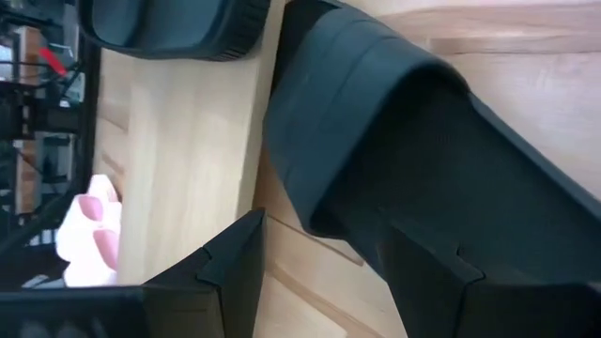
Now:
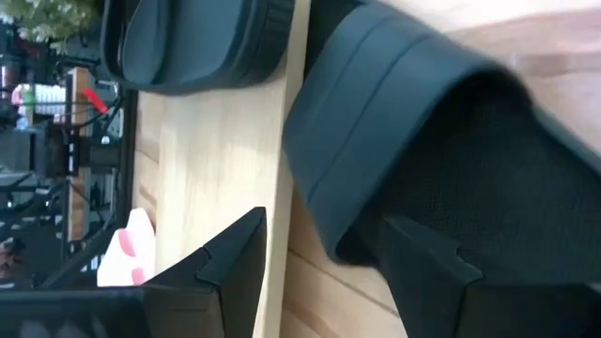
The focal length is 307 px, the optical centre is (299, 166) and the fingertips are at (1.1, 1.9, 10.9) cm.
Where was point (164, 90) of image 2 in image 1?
[139, 54]
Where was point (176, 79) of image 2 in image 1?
[152, 45]
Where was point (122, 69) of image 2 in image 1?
[93, 28]
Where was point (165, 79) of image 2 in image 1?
[140, 43]
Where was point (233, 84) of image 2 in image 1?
[213, 56]
